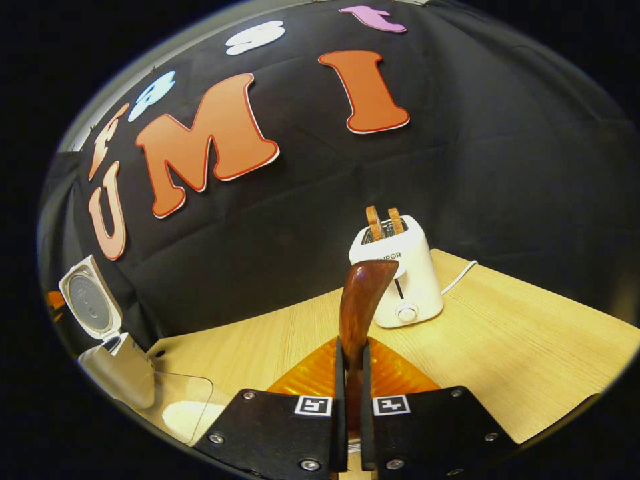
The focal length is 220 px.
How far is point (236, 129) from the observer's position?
0.392 meters

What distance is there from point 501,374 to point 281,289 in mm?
507

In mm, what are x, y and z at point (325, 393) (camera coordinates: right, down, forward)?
(-1, 78, 73)

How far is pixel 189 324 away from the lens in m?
0.554

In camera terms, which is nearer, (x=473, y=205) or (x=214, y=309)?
(x=473, y=205)

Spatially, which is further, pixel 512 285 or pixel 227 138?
pixel 227 138

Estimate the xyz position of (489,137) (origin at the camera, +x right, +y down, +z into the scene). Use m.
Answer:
(0.415, -0.307, 0.353)

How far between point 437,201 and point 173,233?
688 millimetres

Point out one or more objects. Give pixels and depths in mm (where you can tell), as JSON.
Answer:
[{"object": "rice cooker", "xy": [115, 367]}, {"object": "wooden spoon", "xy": [361, 300]}, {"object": "clear tray", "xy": [178, 400]}, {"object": "white cord", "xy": [459, 277]}, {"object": "toaster", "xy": [398, 284], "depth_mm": 285}]

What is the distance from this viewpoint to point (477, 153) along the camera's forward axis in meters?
0.396

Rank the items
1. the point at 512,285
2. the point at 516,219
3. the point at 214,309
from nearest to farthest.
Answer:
the point at 512,285 → the point at 516,219 → the point at 214,309

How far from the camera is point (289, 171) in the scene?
43.8 cm

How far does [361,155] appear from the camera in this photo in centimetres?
43.8

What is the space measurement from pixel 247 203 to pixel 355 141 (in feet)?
0.934

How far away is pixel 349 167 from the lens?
447mm

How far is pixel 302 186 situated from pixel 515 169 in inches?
20.96

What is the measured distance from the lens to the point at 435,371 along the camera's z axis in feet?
0.650

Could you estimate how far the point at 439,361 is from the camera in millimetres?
213
